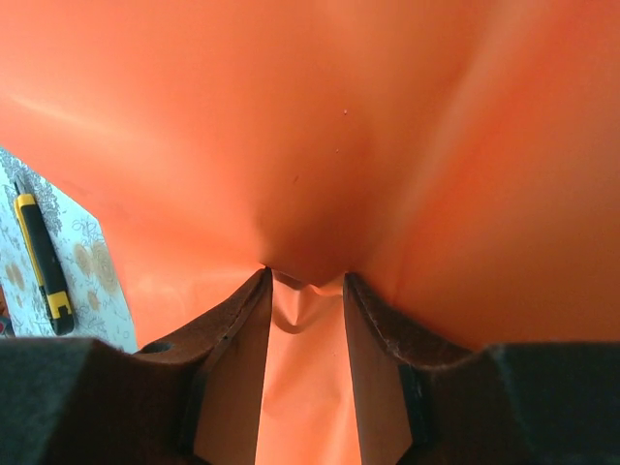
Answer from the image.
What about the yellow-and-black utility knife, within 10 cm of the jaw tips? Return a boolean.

false

